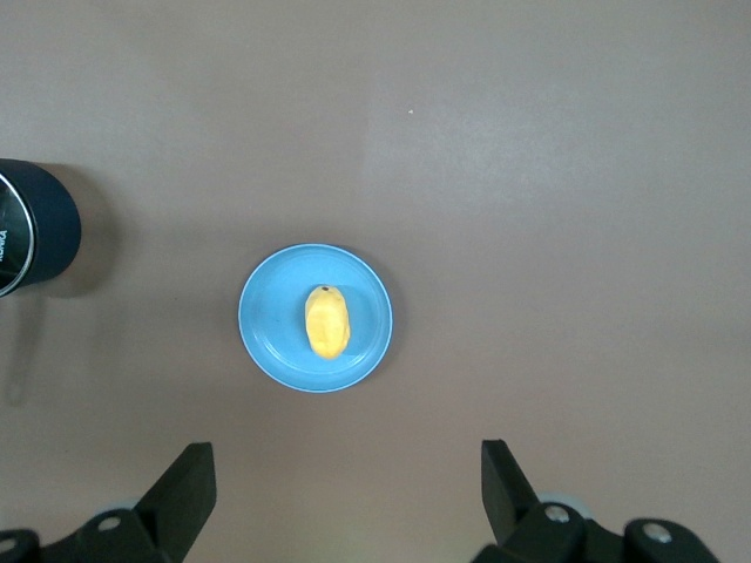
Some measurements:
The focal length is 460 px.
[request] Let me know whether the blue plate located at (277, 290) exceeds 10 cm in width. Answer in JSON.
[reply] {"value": true}
